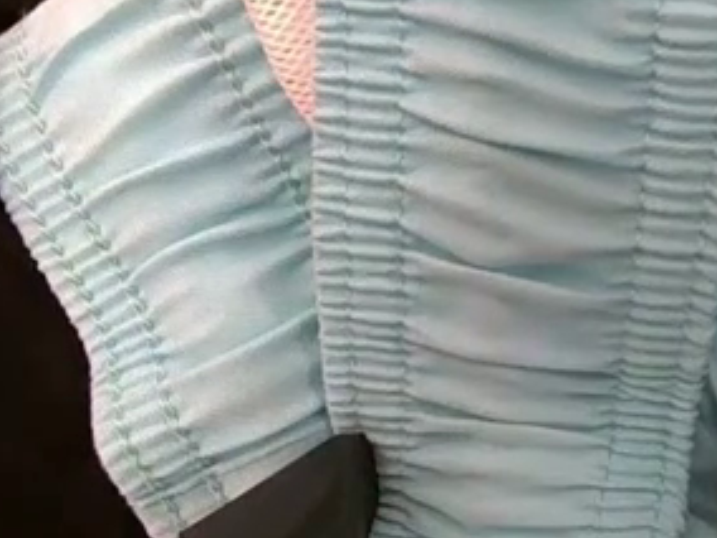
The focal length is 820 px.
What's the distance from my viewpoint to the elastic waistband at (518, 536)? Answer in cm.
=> Roughly 9.5cm.
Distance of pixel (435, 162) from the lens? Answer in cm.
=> I'd estimate 9.3cm.
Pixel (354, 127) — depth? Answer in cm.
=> Pixel (354, 127) sits about 9.5cm away.
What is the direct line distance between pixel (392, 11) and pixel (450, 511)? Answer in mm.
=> Around 58mm, point to point.
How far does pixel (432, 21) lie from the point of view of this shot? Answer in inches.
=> 3.5in or so.
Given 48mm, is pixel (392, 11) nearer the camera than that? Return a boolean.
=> False
